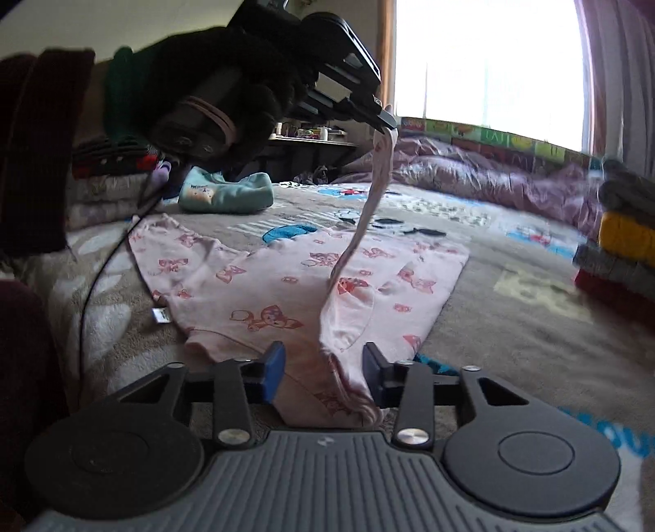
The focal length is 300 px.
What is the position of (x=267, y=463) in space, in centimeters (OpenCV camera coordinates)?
(-1.1, 3.5, 4.9)

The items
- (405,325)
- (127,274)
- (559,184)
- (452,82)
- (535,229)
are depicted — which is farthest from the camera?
(452,82)

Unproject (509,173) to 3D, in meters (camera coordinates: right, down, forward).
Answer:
(0.960, -0.533, 1.317)

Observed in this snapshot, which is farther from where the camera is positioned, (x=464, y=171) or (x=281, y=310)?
(x=464, y=171)

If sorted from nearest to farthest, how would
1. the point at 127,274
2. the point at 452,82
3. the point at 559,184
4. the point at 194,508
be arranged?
the point at 194,508, the point at 127,274, the point at 559,184, the point at 452,82

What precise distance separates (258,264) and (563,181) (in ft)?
5.209

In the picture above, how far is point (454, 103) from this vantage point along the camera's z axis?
155.0 cm

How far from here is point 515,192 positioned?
45.81 inches

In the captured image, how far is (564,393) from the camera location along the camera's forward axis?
0.160 meters

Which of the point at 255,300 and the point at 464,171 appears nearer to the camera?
the point at 255,300

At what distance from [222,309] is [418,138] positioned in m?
1.728

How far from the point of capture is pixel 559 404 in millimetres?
151

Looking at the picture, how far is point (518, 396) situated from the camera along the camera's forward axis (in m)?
0.066

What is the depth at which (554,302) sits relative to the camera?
1.003ft

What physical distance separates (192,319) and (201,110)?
15.0 centimetres

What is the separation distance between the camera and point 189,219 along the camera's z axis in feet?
1.645

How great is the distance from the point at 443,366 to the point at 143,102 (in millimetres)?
251

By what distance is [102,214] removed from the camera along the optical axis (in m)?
0.459

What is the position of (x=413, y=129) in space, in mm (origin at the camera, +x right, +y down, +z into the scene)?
(552, -908, 1688)

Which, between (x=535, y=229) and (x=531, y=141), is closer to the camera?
(x=535, y=229)

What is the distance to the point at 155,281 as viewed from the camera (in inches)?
10.65

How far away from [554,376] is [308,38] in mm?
316

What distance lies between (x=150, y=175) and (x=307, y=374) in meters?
0.520
